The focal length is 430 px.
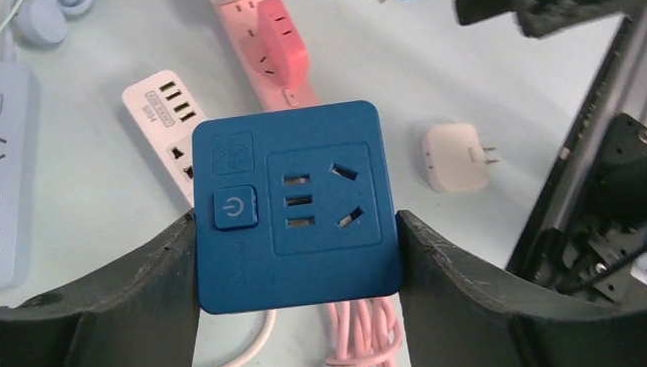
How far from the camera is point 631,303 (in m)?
0.419

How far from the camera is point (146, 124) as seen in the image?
1.097ft

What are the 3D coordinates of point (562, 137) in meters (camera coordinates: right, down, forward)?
(0.254, -0.049, 0.462)

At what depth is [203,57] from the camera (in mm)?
394

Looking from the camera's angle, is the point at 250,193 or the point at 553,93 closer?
the point at 250,193

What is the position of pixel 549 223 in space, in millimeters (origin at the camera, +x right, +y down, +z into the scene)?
(222, 39, 431)

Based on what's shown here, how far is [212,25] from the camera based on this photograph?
40.4cm

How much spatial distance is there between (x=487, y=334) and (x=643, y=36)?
621 mm

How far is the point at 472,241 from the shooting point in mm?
407

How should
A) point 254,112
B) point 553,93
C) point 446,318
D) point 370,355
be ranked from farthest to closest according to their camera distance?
point 553,93 → point 254,112 → point 370,355 → point 446,318

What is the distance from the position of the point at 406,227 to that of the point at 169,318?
6.9 centimetres

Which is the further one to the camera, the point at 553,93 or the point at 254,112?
the point at 553,93

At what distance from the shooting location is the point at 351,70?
0.425 m

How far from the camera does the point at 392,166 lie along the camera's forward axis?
1.339 ft

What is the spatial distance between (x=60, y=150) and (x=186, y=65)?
0.129 meters

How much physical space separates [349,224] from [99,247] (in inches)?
11.07

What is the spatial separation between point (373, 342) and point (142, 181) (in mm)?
228

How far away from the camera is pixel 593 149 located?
0.466 meters

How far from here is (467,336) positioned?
82 millimetres

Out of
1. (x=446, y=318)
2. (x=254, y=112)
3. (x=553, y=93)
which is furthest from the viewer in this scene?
(x=553, y=93)

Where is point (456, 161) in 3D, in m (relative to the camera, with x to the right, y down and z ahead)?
(0.124, -0.021, 0.407)

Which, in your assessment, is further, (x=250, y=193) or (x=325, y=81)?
(x=325, y=81)

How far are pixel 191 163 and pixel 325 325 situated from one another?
0.170 meters
